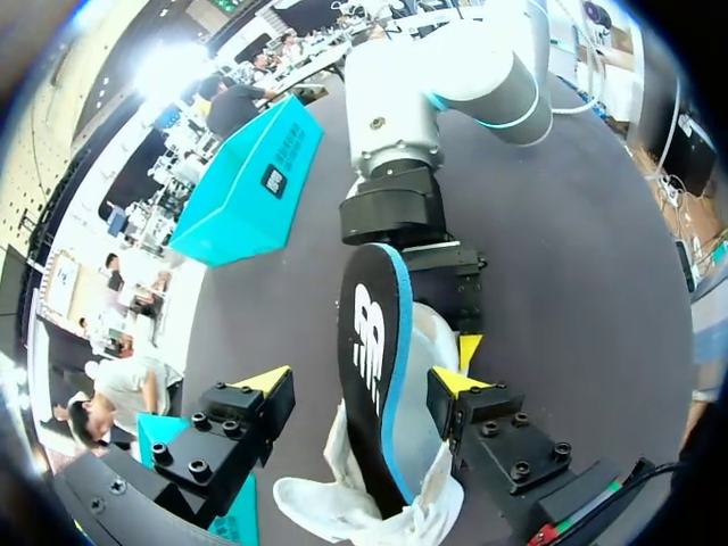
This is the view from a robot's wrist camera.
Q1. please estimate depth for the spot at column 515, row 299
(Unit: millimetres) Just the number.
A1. 212

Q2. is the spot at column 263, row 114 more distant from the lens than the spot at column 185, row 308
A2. No.

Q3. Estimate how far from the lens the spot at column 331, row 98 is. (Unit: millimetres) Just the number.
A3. 648

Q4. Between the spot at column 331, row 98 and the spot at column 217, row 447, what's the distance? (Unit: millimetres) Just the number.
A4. 897

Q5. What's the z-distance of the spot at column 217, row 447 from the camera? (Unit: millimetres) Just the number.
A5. 45

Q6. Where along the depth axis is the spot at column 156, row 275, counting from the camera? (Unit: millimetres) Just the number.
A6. 2823

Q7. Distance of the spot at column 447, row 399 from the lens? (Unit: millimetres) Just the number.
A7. 77

